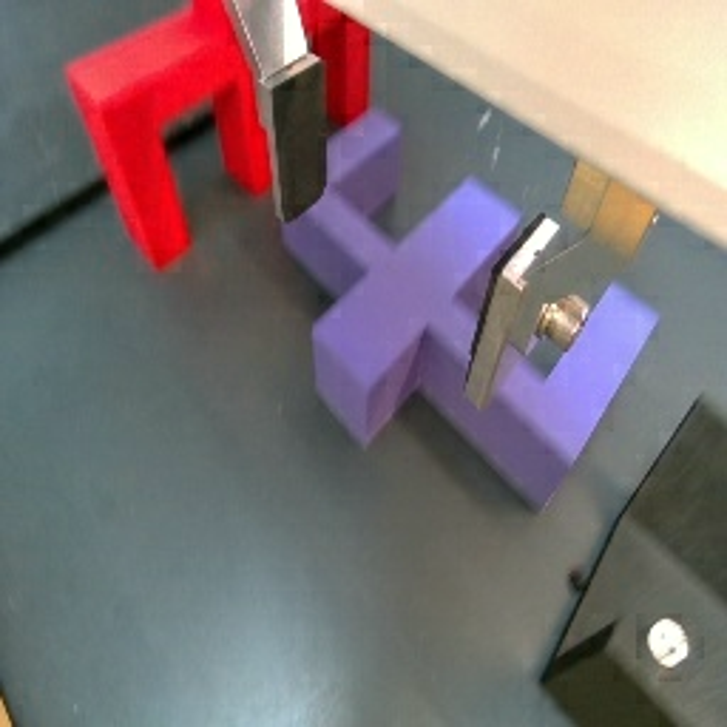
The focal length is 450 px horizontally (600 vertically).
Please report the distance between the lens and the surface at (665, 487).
Depth: 6.1 in.

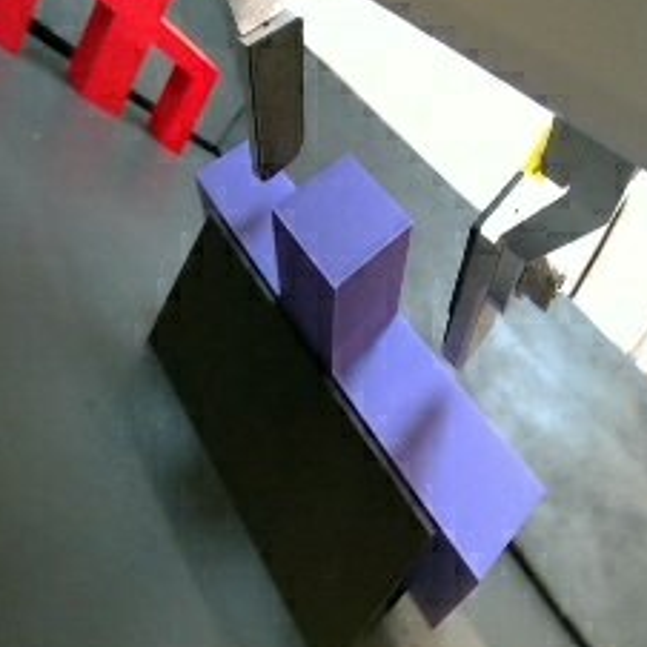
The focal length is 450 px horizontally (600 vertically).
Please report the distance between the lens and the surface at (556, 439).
Depth: 14.1 in.

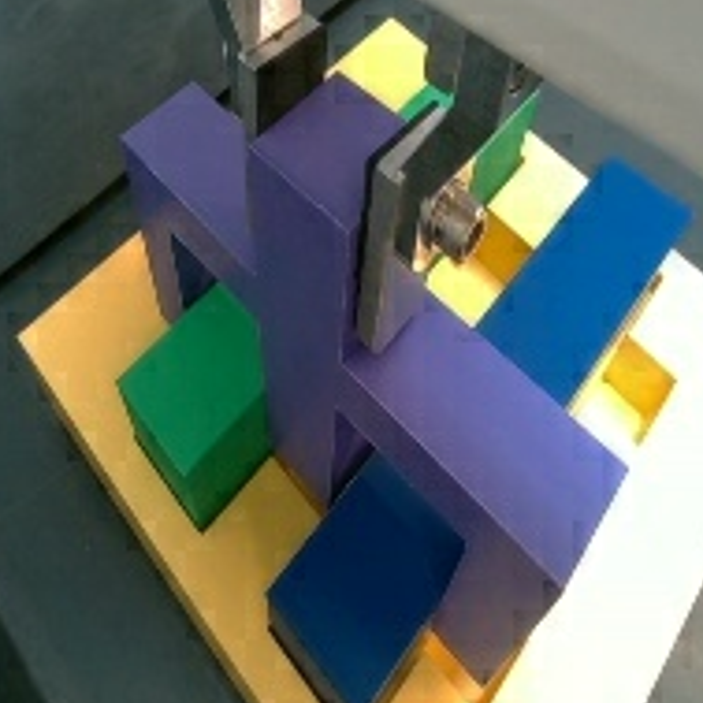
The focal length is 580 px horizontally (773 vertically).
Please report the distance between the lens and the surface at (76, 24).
Depth: 11.8 in.

